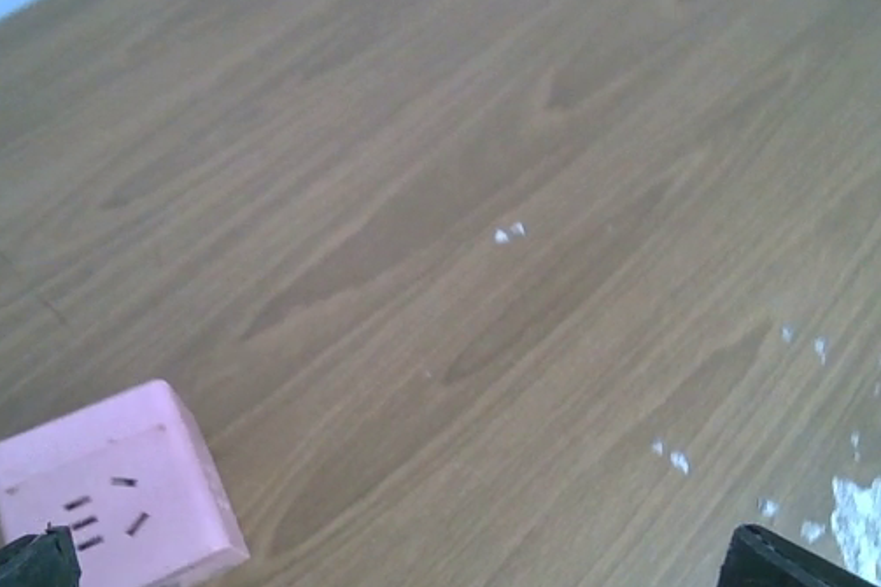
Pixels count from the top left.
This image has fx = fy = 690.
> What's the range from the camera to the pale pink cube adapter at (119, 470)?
approximately 8.2 inches
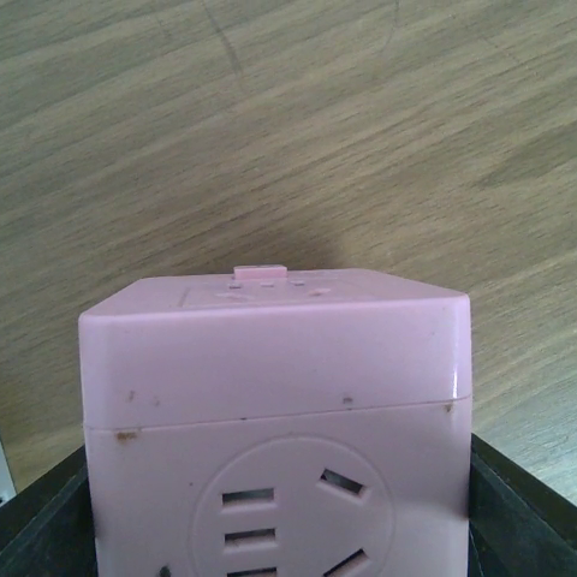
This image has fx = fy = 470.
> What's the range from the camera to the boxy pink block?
approximately 2.8 inches
